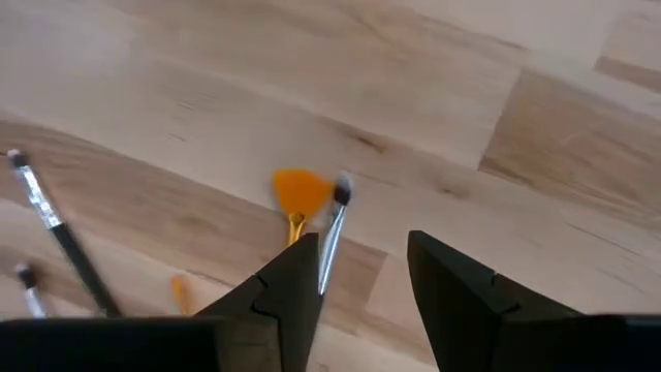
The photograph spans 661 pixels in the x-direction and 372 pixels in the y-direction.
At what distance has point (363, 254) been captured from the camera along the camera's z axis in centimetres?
13.9

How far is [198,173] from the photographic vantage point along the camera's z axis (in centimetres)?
14.2

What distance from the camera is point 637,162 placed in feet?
0.375

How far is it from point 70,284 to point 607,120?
24.6cm

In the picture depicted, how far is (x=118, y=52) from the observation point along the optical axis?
13.4 centimetres

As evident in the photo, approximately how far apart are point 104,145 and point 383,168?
12.2 cm

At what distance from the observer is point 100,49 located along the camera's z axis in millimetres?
135

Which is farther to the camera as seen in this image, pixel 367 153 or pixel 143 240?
pixel 143 240

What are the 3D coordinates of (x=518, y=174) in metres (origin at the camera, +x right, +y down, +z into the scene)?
(0.066, -0.004, 0.121)

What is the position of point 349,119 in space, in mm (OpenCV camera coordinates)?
(5, -25, 126)

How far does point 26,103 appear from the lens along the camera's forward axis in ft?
0.482

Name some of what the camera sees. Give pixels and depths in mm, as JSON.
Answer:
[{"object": "grey-tipped brush", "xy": [336, 221], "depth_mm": 136}, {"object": "orange fan brush", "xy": [301, 191], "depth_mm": 136}]

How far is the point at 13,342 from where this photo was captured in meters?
0.034

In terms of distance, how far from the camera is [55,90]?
0.469ft

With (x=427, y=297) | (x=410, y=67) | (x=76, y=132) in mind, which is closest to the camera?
(x=427, y=297)

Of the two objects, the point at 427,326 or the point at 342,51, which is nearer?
the point at 427,326

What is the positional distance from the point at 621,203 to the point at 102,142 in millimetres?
208

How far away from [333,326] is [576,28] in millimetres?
145
